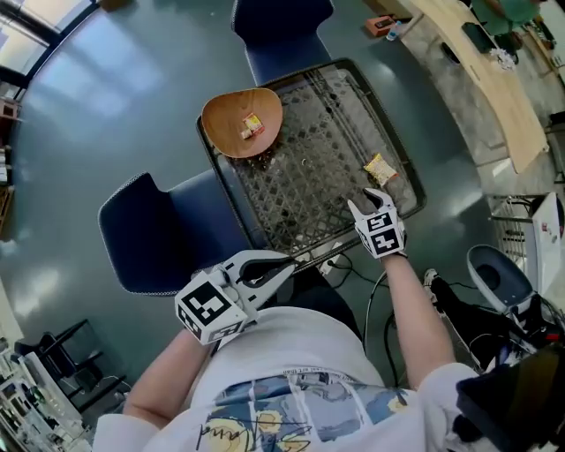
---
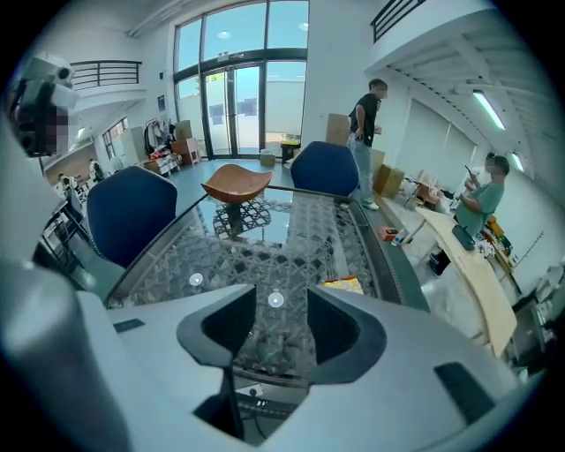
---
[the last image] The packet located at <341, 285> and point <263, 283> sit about 15.3 cm from each other.
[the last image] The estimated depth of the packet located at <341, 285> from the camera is 22.3 cm.
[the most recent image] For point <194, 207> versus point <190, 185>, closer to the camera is point <194, 207>.
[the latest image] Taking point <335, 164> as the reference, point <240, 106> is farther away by 188.4 cm.
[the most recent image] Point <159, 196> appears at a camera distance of 50.9 cm.
